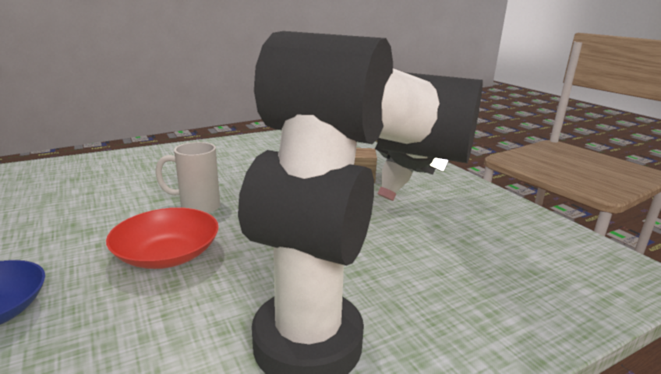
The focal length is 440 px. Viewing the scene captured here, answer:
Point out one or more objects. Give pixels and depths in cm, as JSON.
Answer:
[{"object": "mug", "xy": [193, 176], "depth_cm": 70.2}, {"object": "bowl", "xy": [162, 237], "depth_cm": 65.2}]

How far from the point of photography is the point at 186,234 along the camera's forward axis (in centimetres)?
65.6

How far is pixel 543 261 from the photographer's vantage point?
63.2 cm

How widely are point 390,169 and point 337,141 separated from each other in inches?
15.04

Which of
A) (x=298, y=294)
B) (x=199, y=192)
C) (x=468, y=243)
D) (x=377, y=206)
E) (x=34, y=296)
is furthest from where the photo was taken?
(x=377, y=206)

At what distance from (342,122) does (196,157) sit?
1.326 ft

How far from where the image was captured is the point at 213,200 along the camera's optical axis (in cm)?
73.5

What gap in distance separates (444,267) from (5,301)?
54.5cm

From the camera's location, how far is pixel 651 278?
601mm

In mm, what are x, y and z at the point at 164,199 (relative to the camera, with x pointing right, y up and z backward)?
(-293, -21, -779)

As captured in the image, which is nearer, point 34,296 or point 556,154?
point 34,296

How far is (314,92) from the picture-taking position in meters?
0.347

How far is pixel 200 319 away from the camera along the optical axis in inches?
19.70

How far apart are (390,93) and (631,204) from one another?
113.6 centimetres

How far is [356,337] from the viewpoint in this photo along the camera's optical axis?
1.423 ft

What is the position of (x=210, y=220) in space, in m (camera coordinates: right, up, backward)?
(-0.177, -0.050, -0.649)

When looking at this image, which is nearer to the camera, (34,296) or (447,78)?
(447,78)

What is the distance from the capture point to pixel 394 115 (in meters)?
0.404
